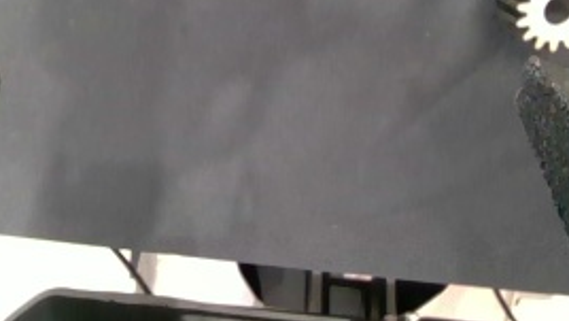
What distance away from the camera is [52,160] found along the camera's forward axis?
1.202 ft

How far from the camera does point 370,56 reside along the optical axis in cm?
37.0

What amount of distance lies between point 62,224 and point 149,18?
13.0 cm

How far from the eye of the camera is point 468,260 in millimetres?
438

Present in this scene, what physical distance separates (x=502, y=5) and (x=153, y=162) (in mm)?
201

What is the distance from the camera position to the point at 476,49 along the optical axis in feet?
1.24

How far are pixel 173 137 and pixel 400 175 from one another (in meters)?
0.13

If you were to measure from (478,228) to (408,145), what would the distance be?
0.07 m

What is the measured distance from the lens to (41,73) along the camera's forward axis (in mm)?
344

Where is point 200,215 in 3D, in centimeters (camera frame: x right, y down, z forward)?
(-4.9, 3.1, 39.7)

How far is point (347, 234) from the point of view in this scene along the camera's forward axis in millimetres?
418

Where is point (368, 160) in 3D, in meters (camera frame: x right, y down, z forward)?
(0.045, -0.001, 0.397)

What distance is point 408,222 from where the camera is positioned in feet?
1.38

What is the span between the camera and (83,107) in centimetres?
35.7

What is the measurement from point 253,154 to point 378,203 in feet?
0.26

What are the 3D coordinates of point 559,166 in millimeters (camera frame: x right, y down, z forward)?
(44, 1, 118)

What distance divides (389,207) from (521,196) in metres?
0.08

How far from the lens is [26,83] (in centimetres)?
34.5

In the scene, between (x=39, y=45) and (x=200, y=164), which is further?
(x=200, y=164)

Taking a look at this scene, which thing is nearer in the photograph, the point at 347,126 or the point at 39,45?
the point at 39,45
